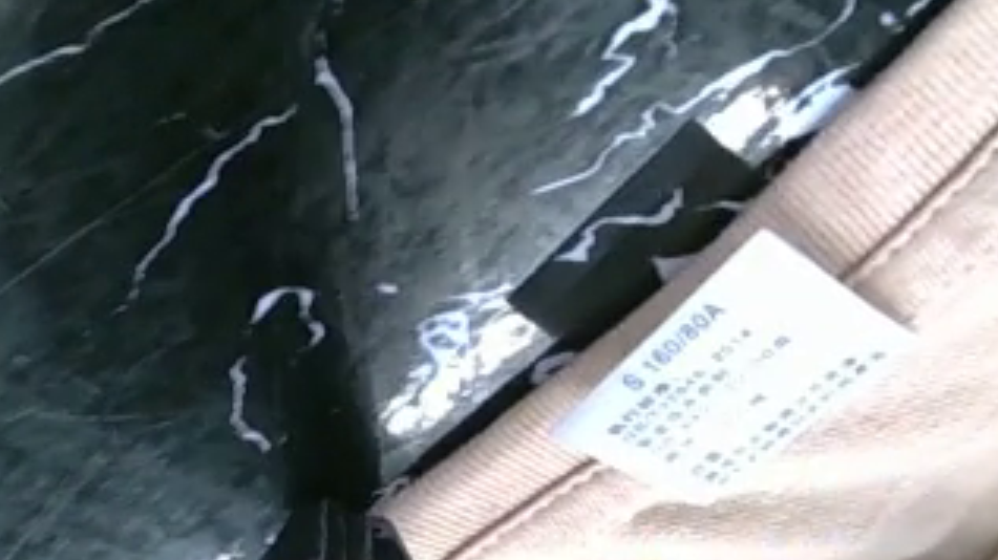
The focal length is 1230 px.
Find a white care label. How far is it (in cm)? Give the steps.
Position in the image: (776, 341)
Opposite edges: (639, 476), (837, 283)
Apparent size = sqrt((837 - 639)**2 + (476 - 283)**2) = 277 px
Real size ~ 3.2 cm
Distance = focal length * real size / apparent size = 1230 * 3.2 / 277 = 14.2 cm
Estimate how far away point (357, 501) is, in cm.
14.9
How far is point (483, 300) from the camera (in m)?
0.132
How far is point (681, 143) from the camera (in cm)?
12.2
